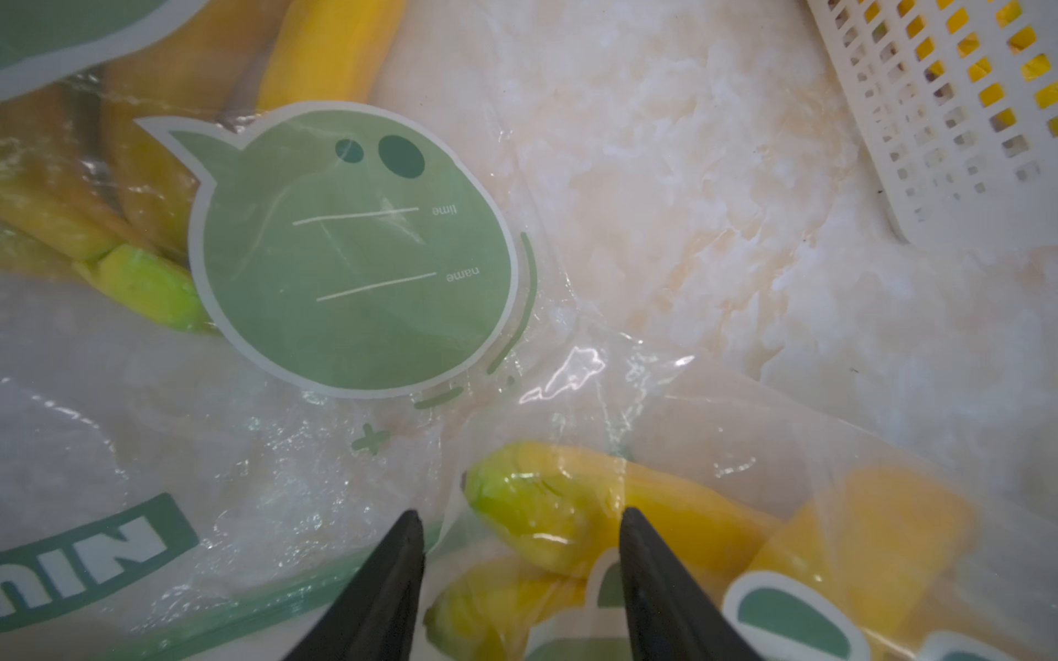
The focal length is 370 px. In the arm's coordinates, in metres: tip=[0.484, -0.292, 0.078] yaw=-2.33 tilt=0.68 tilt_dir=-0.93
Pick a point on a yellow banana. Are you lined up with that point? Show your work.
Yellow banana: pixel (336, 35)
Going straight down, the gripper lands at: (504, 480)
Error right in the image ~ -0.069 m
Error up in the image ~ 0.160 m
Image right, in the arm's axes = (cos(yaw), sin(yaw)) = (cos(-2.33), sin(-2.33)) = (-0.688, -0.725)
Image up, in the arm's axes = (-sin(yaw), cos(yaw)) = (0.725, -0.688)
Move = error right * image right + error up * image up = -0.069 * (-0.688, -0.725) + 0.160 * (0.725, -0.688) = (0.163, -0.060) m
New position = tip + move = (0.484, -0.292) + (0.163, -0.060) = (0.647, -0.352) m
Length of the move = sqrt(0.163**2 + (-0.060)**2) = 0.174 m
Lined up (within 0.02 m)? 0.174 >= 0.02, so no
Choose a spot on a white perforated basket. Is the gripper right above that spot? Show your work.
White perforated basket: pixel (945, 67)
Going straight down, the gripper lands at: (504, 480)
Error right in the image ~ 0.180 m
Error up in the image ~ 0.158 m
Image right, in the arm's axes = (cos(yaw), sin(yaw)) = (cos(-2.33), sin(-2.33)) = (-0.688, -0.725)
Image up, in the arm's axes = (-sin(yaw), cos(yaw)) = (0.725, -0.688)
Move = error right * image right + error up * image up = 0.180 * (-0.688, -0.725) + 0.158 * (0.725, -0.688) = (-0.009, -0.239) m
New position = tip + move = (0.484, -0.292) + (-0.009, -0.239) = (0.475, -0.531) m
Length of the move = sqrt((-0.009)**2 + (-0.239)**2) = 0.239 m
Lined up (within 0.02 m)? 0.239 >= 0.02, so no
